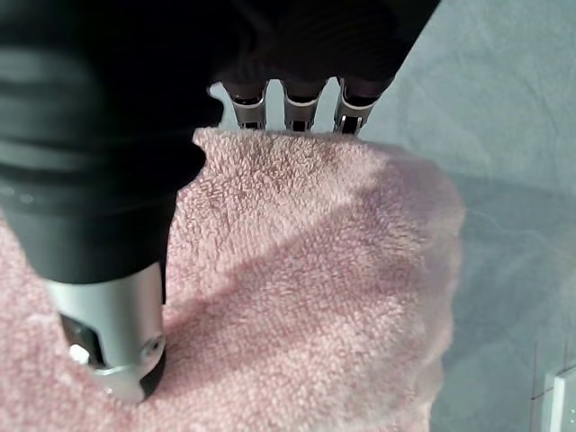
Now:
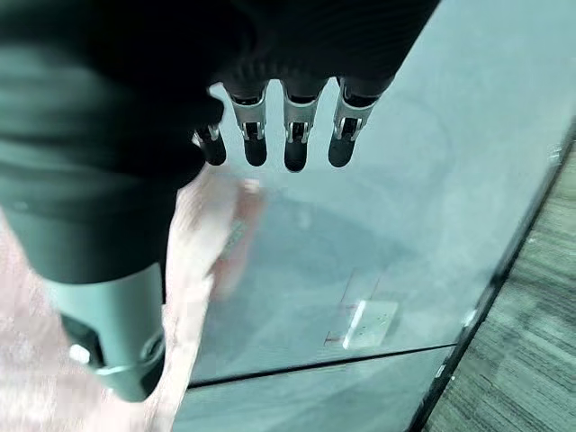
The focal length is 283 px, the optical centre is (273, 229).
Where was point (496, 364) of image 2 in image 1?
out of view
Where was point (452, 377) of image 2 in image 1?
out of view
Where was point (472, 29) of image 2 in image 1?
[542, 33]
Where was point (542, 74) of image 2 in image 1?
out of view
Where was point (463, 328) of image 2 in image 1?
out of view
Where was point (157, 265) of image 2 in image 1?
on the gripper
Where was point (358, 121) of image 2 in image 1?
on the gripper
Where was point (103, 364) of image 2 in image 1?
on the gripper
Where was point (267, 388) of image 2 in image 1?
out of view
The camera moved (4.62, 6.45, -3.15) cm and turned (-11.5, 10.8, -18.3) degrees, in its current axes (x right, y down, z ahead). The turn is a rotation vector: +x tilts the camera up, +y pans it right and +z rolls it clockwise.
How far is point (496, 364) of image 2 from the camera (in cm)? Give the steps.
Match in image 1: out of view, so can't triangulate
Depth ~ 59.6 cm
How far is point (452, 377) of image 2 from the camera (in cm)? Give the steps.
Match in image 1: out of view, so can't triangulate
Depth ~ 66.4 cm
